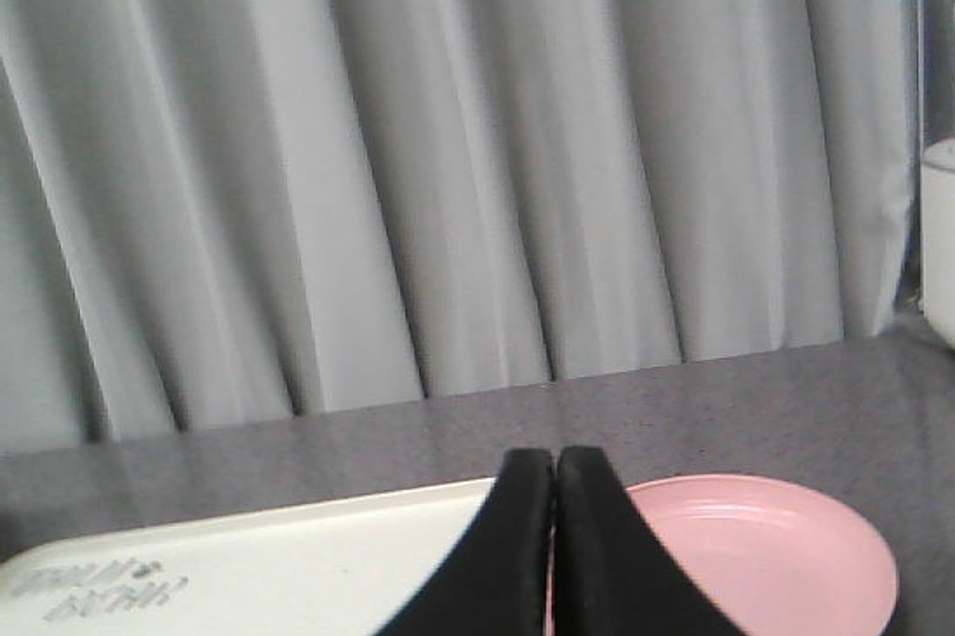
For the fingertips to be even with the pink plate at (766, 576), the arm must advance 0.293 m.
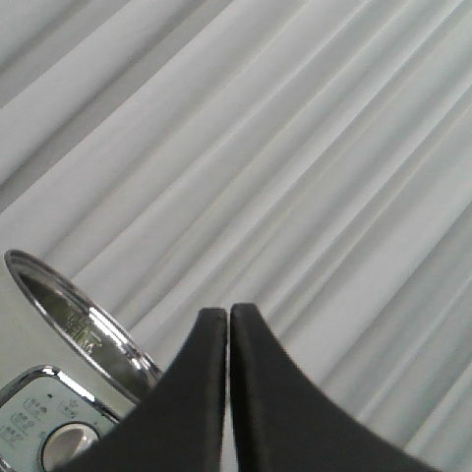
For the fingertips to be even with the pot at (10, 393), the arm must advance 0.176 m.
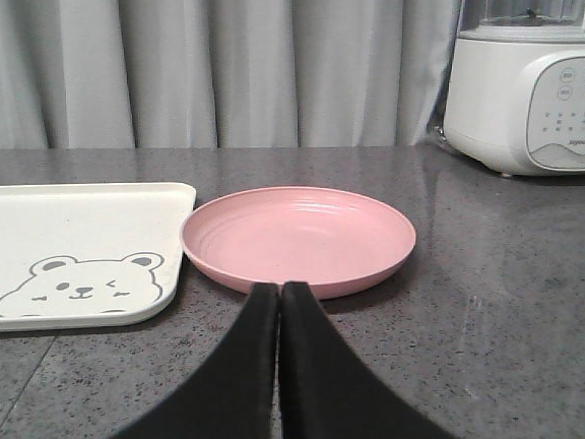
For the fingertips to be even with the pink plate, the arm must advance 0.317 m.
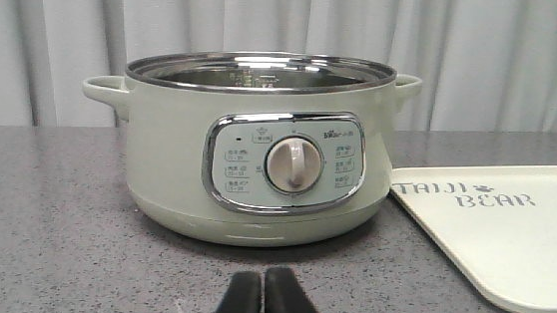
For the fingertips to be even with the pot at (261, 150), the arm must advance 0.224 m.
